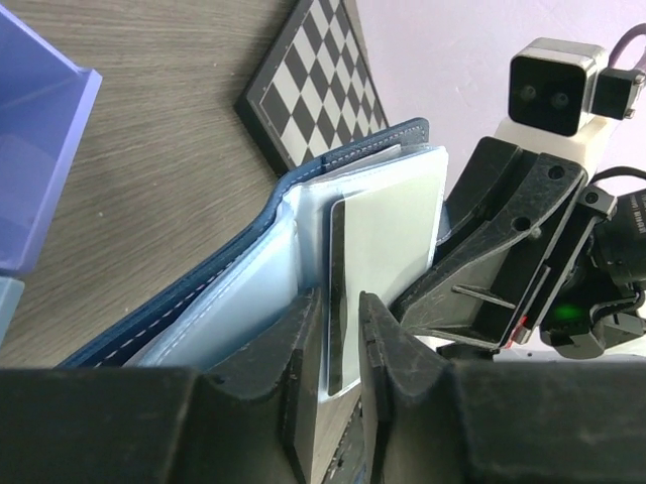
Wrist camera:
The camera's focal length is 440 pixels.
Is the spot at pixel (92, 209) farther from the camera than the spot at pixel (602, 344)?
no

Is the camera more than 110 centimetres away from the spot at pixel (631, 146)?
no

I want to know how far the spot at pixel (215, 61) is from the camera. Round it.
roughly 34 centimetres

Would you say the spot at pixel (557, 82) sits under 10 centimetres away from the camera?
no

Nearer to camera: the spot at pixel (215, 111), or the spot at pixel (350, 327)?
the spot at pixel (350, 327)

